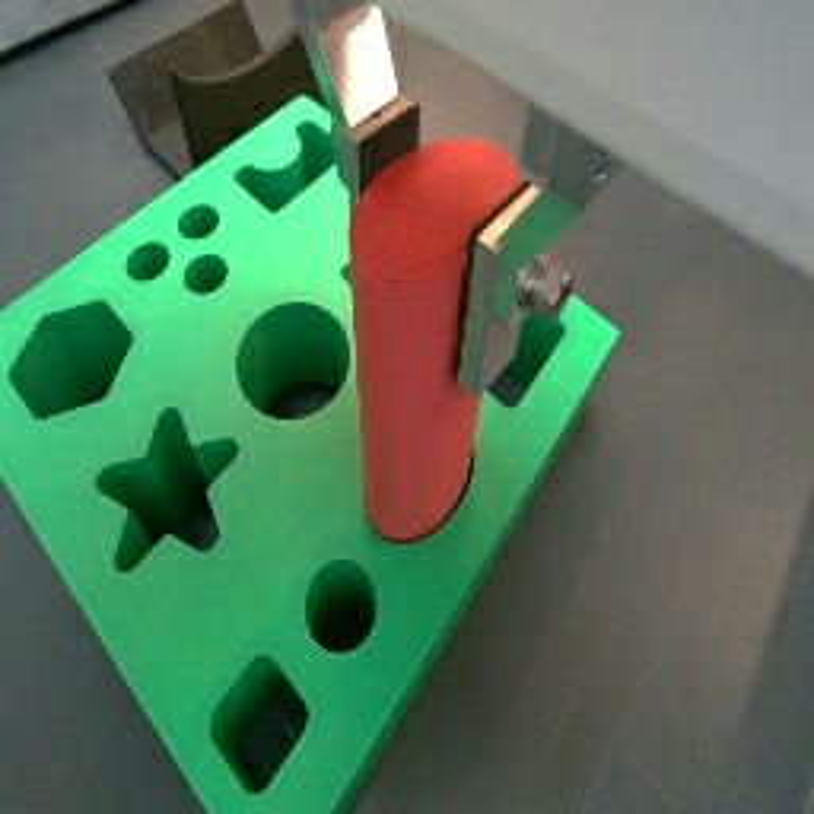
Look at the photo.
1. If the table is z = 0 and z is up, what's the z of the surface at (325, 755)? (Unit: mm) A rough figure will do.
50 millimetres.
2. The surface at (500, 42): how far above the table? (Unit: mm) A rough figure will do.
200 millimetres.
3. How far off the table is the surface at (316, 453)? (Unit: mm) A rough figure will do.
50 millimetres.
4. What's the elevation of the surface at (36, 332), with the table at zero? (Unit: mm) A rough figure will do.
47 millimetres.
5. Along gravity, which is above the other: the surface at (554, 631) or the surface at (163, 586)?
The surface at (163, 586).
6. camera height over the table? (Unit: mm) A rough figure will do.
238 millimetres.
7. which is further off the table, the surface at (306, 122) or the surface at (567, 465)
The surface at (306, 122).
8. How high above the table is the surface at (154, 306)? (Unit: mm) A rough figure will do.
49 millimetres.
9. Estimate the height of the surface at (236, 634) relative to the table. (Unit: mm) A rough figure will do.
49 millimetres.
